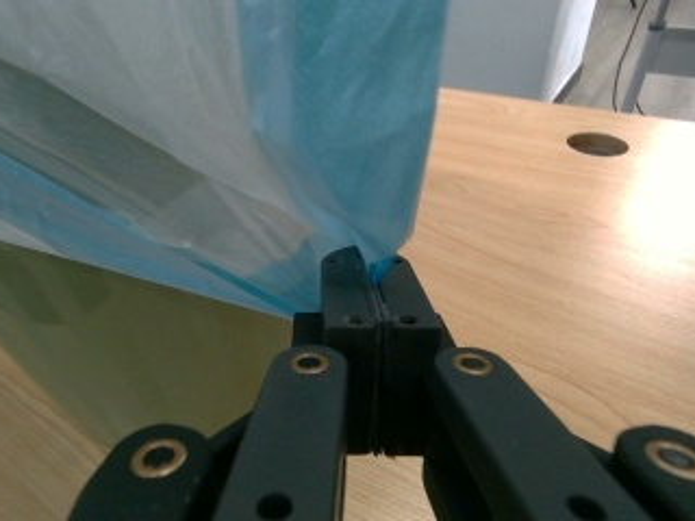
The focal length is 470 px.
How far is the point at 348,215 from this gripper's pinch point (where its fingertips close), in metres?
0.02

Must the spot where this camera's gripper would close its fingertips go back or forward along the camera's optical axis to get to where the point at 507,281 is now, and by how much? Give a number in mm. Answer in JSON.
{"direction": "forward", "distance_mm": 179}

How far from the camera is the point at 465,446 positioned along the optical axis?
6.2 cm

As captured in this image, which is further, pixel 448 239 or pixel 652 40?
pixel 652 40

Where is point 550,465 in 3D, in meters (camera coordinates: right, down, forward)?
(0.022, 0.023, 0.053)

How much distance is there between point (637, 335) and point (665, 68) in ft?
5.66

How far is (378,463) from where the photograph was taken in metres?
0.20

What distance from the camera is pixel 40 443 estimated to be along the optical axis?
20.9 centimetres

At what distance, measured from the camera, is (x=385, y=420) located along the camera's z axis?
83 mm

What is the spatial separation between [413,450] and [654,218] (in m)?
0.33

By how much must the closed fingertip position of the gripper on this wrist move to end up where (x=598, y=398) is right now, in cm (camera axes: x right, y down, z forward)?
(11.3, 5.7, 11.1)

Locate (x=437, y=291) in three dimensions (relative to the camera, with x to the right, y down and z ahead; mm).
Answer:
(53, 19, 285)

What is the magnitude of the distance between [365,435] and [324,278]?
0.113 feet

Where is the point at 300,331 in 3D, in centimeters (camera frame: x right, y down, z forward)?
(-0.9, 1.3, 8.9)

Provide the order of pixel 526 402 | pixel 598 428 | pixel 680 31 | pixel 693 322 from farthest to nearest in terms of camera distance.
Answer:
pixel 680 31
pixel 693 322
pixel 598 428
pixel 526 402

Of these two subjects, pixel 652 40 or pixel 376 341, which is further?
pixel 652 40

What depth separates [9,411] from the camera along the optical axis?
0.734 feet

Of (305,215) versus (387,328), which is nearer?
(387,328)

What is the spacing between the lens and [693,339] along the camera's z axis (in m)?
0.25

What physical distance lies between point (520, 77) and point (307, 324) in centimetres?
187.8

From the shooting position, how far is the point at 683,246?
312 mm

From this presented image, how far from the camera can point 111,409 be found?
0.602ft

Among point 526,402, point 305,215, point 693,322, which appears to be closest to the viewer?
point 526,402

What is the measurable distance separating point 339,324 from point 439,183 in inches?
12.75

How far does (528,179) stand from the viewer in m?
0.39

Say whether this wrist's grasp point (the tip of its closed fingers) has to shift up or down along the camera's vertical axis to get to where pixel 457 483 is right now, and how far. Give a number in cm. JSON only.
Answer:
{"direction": "down", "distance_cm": 2.6}

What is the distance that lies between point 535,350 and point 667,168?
0.25m
